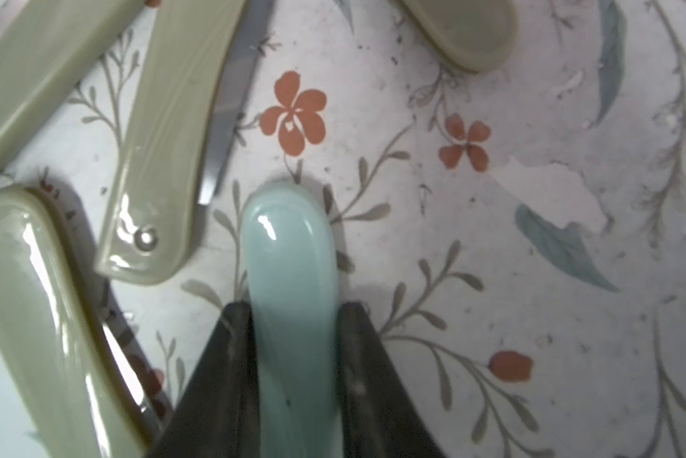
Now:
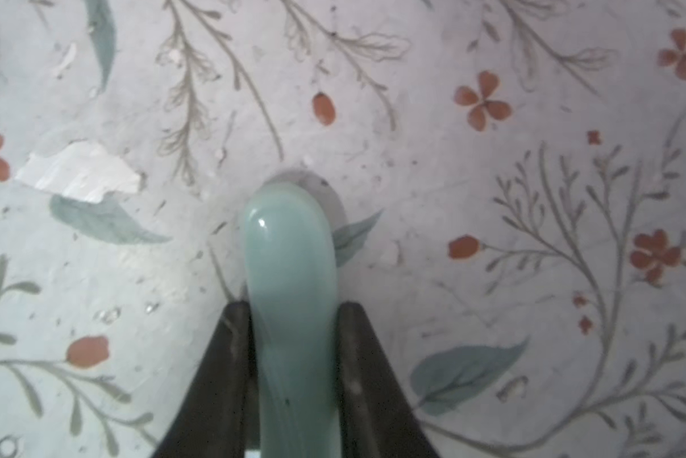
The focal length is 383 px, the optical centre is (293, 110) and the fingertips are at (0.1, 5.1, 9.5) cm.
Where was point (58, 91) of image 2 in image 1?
[554, 109]
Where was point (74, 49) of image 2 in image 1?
[580, 77]
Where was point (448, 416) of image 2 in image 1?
out of view
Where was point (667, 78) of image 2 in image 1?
out of view
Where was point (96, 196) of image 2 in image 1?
[561, 221]
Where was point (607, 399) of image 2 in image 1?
out of view
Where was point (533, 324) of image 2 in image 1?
out of view
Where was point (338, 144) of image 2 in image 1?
out of view
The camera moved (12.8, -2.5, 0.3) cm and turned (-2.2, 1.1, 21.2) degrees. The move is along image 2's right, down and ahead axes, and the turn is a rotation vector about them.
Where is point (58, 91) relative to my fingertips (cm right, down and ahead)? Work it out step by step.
Match in image 1: (554, 109)
Lens distortion: small
Without the rotation = (554, 109) rotated by (2.2, -1.1, -21.2) degrees = (524, 2)
Shift in x = 524 - 58 = 466 px
Pixels from centre = 524 - 293 = 231 px
Depth = (focal length · move right - pixels from centre · move ahead) / shift = (383 · 12.8 - 231 · 0.3) / 466 = (4902.4 - 69.3) / 466 = 4833.1 / 466 = 10.4 cm
Right of the camera = (x - centre x) · depth / focal length = (58 - 293) · 10.4 / 383 = -6.4 cm
Down from the camera = (y - centre y) · depth / focal length = (91 - 110) · 10.4 / 383 = -0.5 cm
Offset = (right, down, depth) - fingertips = (-6.4, -0.5, 10.4) - (0.1, 5.1, 9.5) = (-6.5, -5.6, 0.9) cm
Between the fingers? no
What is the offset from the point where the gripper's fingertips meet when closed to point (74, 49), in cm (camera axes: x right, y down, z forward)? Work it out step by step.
Match in image 1: (580, 77)
Lens distortion: small
Without the rotation = (580, 77) rotated by (2.2, -1.1, -21.2) degrees = (538, -37)
Shift in x = 538 - 74 = 464 px
Pixels from centre = 538 - 293 = 245 px
Depth = (focal length · move right - pixels from centre · move ahead) / shift = (383 · 12.8 - 245 · 0.3) / 464 = (4902.4 - 73.5) / 464 = 4828.9 / 464 = 10.4 cm
Right of the camera ≈ -5.9 cm
Down from the camera ≈ -1.5 cm
Offset = (right, down, depth) - fingertips = (-5.9, -1.5, 10.4) - (0.1, 5.1, 9.5) = (-6.0, -6.6, 0.9) cm
Between the fingers? no
